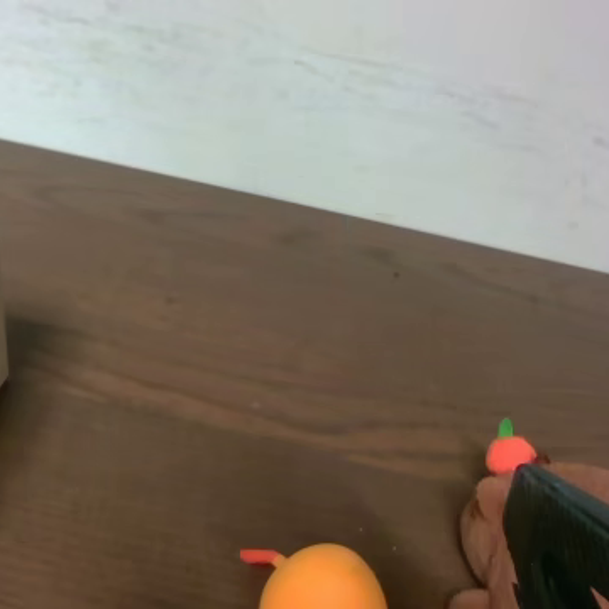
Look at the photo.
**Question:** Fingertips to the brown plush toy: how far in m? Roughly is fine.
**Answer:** approx. 0.19m

